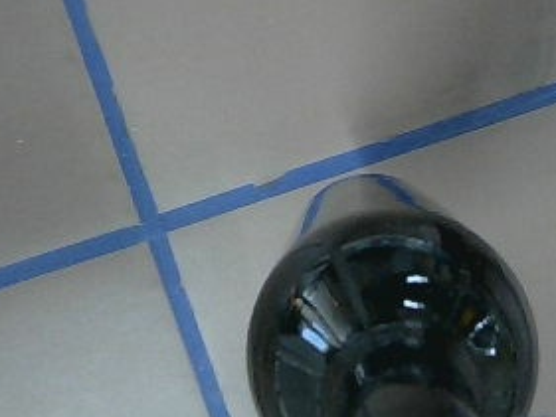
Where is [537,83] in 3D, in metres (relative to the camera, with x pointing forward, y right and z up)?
(0.441, 0.128, 0.061)

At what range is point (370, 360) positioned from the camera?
18.2 cm

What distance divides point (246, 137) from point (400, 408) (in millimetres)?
311

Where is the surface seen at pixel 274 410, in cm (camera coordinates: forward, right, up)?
(22.7, -0.1, -4.9)

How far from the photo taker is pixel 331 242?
0.739ft

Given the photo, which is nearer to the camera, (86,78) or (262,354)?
(262,354)

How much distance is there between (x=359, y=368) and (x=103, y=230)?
0.301 m

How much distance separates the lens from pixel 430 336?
187mm

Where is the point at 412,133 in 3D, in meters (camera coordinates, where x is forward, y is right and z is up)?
(0.448, 0.066, 0.037)

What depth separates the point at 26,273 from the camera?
1.541 ft

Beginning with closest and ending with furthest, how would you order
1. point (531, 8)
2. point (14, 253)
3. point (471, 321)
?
1. point (471, 321)
2. point (531, 8)
3. point (14, 253)

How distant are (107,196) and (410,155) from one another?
0.151m

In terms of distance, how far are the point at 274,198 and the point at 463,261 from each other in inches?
9.41

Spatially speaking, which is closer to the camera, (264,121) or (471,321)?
(471,321)

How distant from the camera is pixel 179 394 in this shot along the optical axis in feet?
1.559

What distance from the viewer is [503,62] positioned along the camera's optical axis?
0.440 m

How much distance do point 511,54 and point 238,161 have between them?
145 mm

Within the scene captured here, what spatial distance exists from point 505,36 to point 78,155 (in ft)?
0.716

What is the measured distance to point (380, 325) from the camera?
198 millimetres

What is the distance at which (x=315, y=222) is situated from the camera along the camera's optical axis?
27.7 cm

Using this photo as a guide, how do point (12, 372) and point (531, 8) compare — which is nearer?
point (531, 8)

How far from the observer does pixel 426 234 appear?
22.7cm

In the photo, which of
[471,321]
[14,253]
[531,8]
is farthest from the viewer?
[14,253]
